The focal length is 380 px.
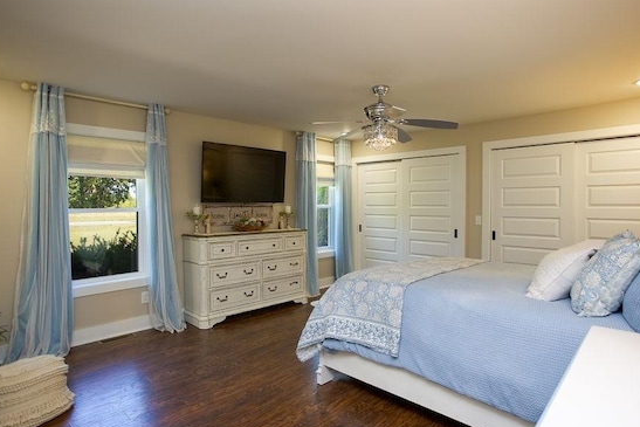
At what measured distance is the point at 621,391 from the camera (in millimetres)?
933

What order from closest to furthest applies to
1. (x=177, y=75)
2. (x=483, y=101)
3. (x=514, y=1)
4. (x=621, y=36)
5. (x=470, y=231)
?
1. (x=514, y=1)
2. (x=621, y=36)
3. (x=177, y=75)
4. (x=483, y=101)
5. (x=470, y=231)

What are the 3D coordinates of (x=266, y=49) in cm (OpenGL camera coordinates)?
(-36, 110, -256)

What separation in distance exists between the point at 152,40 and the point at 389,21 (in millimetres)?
1471

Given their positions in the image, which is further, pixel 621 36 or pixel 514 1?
pixel 621 36

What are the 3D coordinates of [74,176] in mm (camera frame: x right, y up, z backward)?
(-2336, 357, -3678)

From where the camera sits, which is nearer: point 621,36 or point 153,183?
point 621,36

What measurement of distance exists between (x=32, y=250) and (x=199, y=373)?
175cm

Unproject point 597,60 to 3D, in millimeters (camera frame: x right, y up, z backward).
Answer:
(2003, 1107, -2699)

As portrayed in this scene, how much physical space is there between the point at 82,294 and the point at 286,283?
7.08ft

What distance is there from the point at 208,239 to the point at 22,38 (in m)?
2.24

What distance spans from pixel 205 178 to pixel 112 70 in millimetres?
1545

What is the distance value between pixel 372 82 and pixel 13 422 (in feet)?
10.9

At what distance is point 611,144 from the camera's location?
3.80m

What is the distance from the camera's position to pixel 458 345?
6.75ft

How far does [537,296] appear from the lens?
6.68ft

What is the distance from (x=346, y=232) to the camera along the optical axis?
589 cm

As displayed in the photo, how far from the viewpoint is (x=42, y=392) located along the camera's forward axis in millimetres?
2349

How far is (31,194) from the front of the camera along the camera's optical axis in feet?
10.6

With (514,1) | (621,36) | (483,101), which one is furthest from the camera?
(483,101)

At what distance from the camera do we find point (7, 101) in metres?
3.23

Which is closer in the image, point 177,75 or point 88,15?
point 88,15

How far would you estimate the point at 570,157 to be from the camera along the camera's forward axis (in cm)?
402
